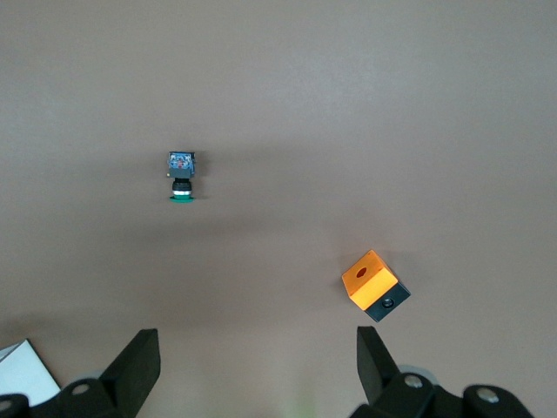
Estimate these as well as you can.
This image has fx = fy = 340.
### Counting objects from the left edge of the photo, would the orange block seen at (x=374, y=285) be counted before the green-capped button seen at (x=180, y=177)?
no

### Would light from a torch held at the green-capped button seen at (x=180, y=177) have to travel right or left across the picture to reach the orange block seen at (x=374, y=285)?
right

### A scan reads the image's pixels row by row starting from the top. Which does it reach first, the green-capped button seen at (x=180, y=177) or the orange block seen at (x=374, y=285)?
the green-capped button

